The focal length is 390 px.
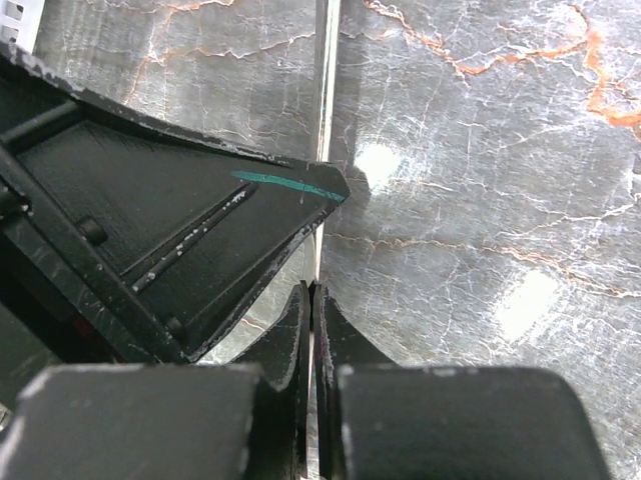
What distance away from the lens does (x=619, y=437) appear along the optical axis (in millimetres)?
128

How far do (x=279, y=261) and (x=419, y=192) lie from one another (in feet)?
0.19

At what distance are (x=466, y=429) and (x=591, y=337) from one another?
12.6 cm

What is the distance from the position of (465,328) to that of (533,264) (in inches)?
1.28

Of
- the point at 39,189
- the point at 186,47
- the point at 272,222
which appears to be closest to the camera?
the point at 39,189

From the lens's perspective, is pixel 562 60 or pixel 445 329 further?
pixel 445 329

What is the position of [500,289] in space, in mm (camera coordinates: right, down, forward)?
(63, 17, 136)

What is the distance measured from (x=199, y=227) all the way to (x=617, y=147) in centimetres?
12.7

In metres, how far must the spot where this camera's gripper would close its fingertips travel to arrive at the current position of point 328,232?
0.03

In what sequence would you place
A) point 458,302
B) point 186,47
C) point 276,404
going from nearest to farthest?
point 276,404, point 458,302, point 186,47

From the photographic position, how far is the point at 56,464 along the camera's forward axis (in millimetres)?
29

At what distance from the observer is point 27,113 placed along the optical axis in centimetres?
8.0

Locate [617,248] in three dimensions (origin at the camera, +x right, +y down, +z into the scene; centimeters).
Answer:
(9.4, 0.2, 12.2)

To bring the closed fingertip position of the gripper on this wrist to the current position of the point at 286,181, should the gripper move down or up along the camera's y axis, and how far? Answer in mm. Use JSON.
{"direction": "up", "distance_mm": 40}

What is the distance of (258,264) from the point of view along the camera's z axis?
11.5 cm

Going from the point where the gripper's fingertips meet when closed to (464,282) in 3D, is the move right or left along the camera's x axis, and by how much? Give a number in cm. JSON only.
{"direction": "right", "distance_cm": 5.4}

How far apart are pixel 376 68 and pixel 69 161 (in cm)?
10.5

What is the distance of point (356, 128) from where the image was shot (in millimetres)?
148

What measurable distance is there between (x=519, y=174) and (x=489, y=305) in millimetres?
46

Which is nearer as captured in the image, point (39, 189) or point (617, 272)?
point (39, 189)

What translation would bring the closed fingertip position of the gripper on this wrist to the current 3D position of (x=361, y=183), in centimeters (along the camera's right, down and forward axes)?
(1.8, -4.3, 0.1)

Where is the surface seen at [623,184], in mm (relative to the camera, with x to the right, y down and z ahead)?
(94, -17, 119)

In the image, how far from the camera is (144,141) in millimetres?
98

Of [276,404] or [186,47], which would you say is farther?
[186,47]

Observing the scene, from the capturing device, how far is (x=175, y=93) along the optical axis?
17.6cm

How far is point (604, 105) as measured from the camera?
0.12m

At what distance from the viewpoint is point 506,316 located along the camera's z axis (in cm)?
13.7
